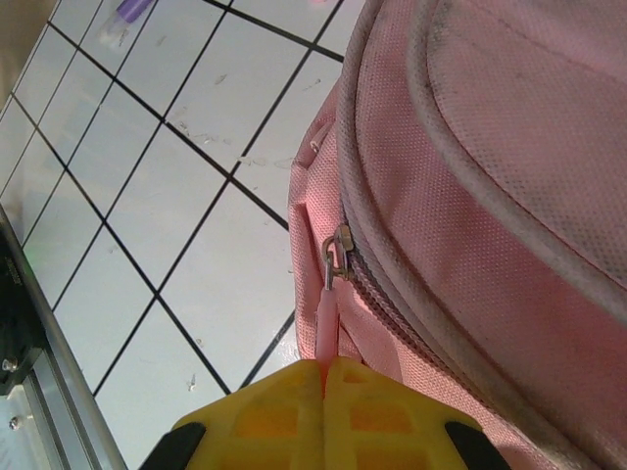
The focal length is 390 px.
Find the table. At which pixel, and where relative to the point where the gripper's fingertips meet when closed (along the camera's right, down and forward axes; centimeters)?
(186, 196), offset (-9.3, -6.5, 18.6)

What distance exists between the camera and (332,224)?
4.43 inches

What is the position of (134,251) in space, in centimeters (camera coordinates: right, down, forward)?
(-13.8, 0.9, 29.8)

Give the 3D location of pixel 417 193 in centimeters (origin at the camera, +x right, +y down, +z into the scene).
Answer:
(2.6, -1.1, 9.5)

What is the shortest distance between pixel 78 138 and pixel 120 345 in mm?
217

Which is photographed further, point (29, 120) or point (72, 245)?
point (29, 120)

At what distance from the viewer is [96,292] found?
31.3 centimetres

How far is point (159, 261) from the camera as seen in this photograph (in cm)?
28.1

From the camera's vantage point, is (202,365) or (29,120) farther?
(29,120)

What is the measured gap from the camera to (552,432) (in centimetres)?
7.8

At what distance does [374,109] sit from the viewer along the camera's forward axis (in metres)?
0.104

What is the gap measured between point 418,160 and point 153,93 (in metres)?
0.298

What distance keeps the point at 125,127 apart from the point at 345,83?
29.3 centimetres

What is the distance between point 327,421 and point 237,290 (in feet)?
0.597

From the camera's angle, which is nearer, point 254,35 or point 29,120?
point 254,35

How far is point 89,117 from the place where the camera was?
0.373 meters

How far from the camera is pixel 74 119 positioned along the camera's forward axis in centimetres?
38.7

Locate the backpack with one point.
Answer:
[489, 148]

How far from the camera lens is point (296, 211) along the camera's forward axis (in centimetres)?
12.5
